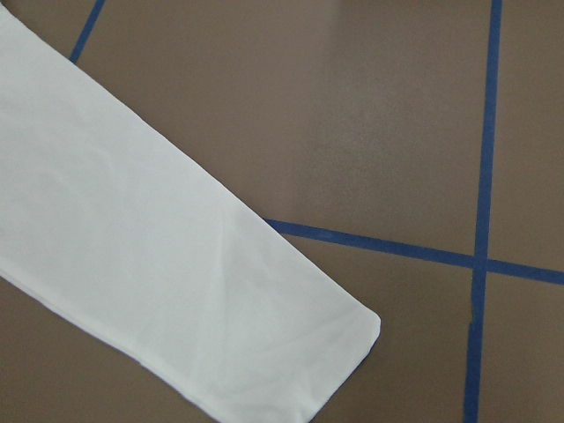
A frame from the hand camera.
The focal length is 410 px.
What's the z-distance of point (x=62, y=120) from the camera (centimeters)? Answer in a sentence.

The distance between the lens and point (x=62, y=120) is 38.2 cm.

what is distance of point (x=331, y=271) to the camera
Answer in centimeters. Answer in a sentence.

In this image, the depth of point (x=331, y=271) is roughly 31.9 cm.

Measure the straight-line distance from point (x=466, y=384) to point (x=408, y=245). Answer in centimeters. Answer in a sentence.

The straight-line distance between point (x=466, y=384) and point (x=408, y=245) is 10.6 cm.

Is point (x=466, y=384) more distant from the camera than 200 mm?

yes

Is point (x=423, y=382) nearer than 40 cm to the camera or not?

yes

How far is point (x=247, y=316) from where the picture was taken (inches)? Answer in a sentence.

The z-distance from the camera to point (x=247, y=316) is 12.2 in.

